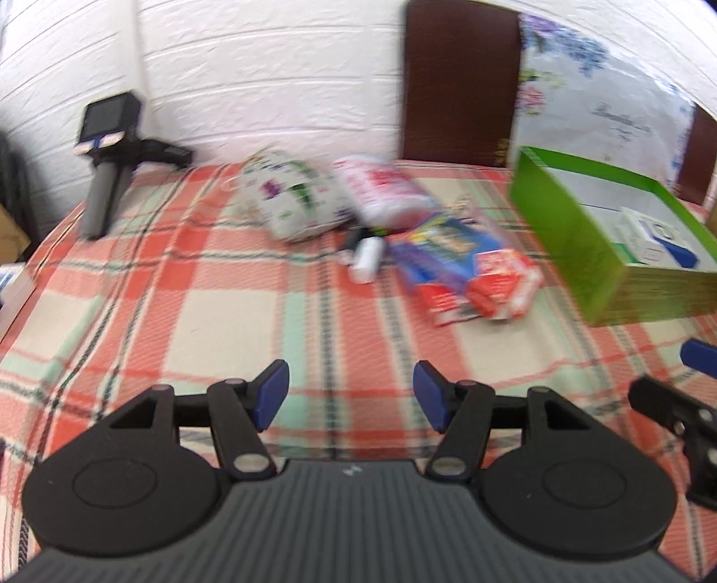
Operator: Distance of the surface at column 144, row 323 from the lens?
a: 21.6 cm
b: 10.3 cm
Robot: a: 21.6 cm
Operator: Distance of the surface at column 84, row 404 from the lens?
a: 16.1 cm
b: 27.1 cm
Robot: a: 16.1 cm
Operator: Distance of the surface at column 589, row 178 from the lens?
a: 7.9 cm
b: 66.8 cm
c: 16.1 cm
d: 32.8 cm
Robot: d: 32.8 cm
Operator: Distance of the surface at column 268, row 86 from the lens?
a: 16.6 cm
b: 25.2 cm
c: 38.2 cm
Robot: c: 38.2 cm
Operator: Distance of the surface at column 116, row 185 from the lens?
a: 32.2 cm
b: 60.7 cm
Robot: a: 32.2 cm
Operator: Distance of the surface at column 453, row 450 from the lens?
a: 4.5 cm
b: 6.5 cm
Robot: b: 6.5 cm
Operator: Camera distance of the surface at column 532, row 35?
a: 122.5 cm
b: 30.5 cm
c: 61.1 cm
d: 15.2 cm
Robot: b: 30.5 cm
